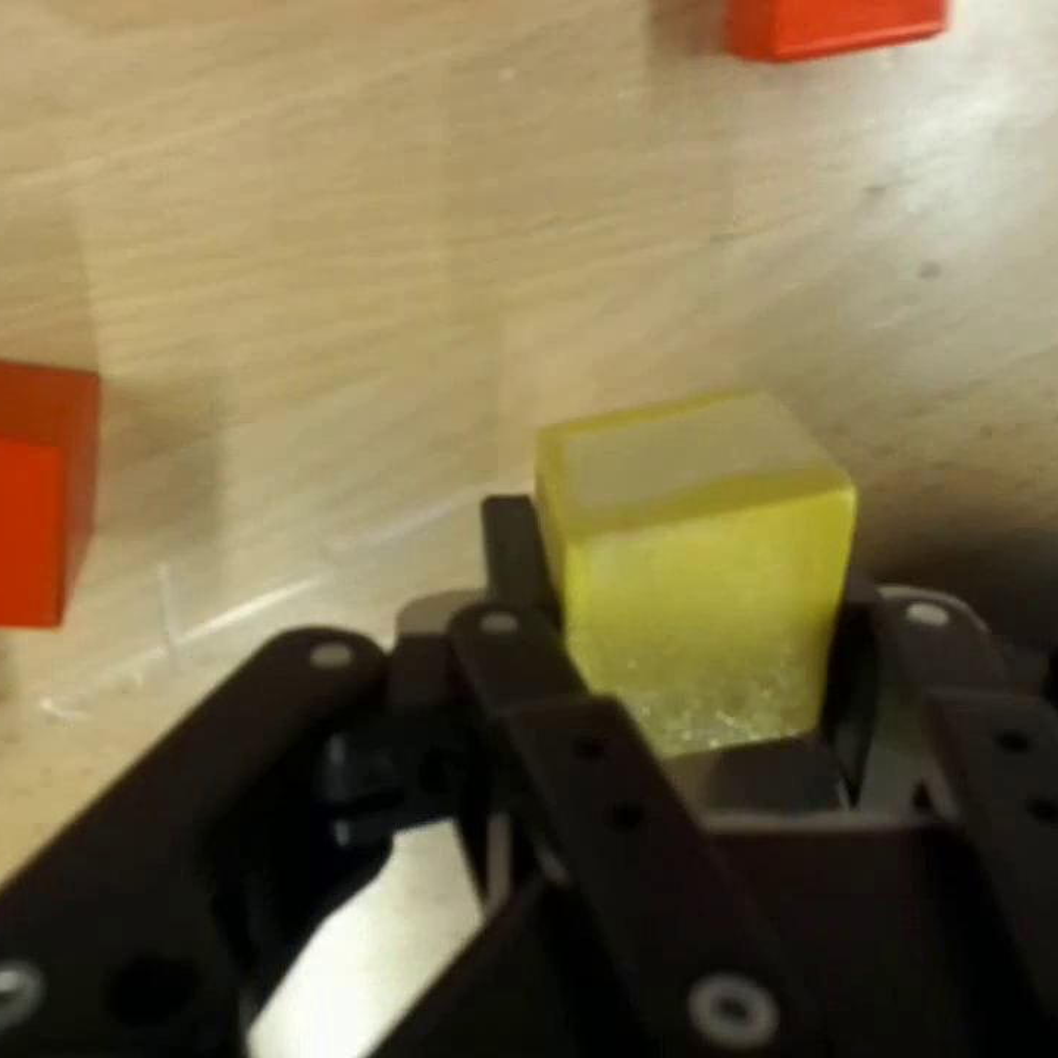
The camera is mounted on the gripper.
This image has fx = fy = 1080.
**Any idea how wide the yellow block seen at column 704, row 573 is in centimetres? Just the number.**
4

